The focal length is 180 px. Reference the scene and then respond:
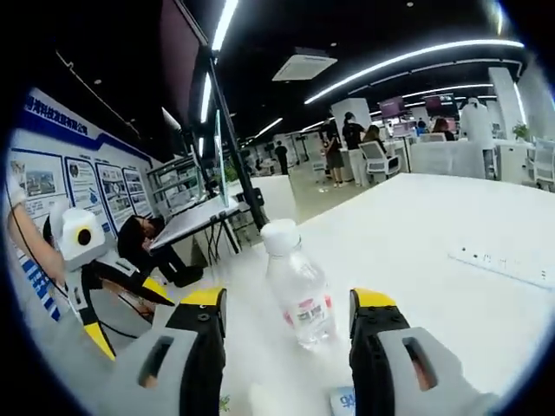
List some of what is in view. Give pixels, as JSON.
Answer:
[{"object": "white power strip", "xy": [503, 263]}]

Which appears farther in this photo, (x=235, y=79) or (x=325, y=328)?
(x=235, y=79)

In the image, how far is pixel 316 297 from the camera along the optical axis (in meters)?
0.156

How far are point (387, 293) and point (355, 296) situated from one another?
0.200 m

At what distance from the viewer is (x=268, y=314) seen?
27.3 centimetres

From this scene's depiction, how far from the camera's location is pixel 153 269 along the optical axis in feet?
4.677

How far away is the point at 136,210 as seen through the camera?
258.6 centimetres

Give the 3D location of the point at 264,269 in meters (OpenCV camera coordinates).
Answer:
(-0.051, 0.137, 0.412)

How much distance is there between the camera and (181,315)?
0.207 ft

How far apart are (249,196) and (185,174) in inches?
182.62

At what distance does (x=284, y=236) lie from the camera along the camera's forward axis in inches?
5.84

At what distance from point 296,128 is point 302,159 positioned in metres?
1.005

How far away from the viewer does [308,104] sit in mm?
4790

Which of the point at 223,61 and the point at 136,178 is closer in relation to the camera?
the point at 223,61

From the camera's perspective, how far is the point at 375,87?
154.85 inches

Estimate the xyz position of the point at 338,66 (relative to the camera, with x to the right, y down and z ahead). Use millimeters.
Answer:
(1116, -3062, 2862)

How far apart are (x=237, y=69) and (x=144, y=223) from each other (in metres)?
2.815

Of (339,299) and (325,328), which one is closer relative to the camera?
(325,328)
